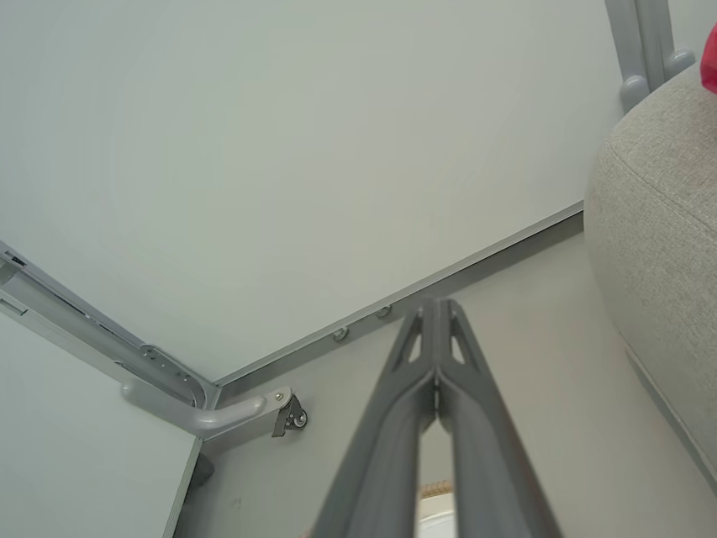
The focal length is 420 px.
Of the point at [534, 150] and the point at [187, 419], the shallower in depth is the point at [534, 150].
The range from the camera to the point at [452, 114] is 58 centimeters.
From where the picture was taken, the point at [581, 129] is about 58 centimeters away.
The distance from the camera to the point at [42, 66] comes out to 56 centimeters.
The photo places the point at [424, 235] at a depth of 70 centimeters.
